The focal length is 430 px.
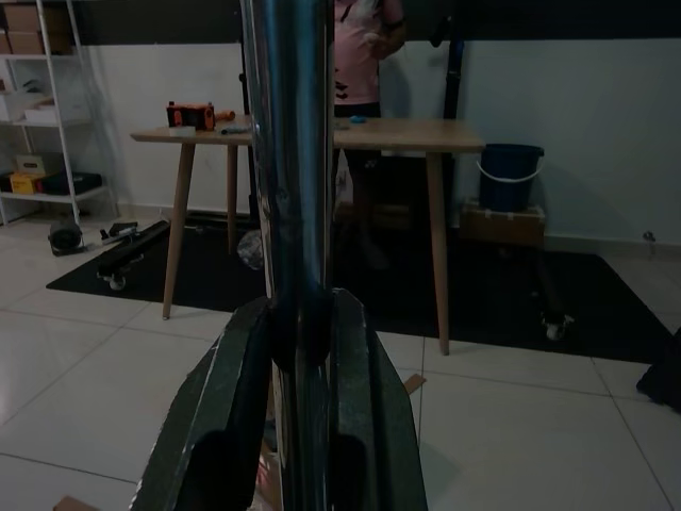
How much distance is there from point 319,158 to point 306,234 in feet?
0.051

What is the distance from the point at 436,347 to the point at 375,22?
4.013 feet

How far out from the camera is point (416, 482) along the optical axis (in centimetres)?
6.5

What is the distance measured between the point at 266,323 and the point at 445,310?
52.50 inches

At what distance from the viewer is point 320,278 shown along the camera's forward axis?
0.093 metres

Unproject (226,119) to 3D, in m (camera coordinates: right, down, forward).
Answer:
(-0.434, -0.499, 1.635)

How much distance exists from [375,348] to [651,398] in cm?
149.3

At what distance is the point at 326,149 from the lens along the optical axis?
8.7 centimetres

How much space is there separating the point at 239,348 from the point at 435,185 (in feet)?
4.142

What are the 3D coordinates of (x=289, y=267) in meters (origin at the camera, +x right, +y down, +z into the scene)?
(-0.010, 0.003, 0.090)

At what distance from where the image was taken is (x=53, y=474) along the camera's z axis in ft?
3.310

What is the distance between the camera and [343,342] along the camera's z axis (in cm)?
8.2

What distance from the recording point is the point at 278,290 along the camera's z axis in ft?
0.306

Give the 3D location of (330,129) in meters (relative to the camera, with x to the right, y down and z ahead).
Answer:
(-0.002, -0.025, 0.087)

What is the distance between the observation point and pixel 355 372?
74 mm

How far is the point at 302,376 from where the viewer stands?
3.92 inches

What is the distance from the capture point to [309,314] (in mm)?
94
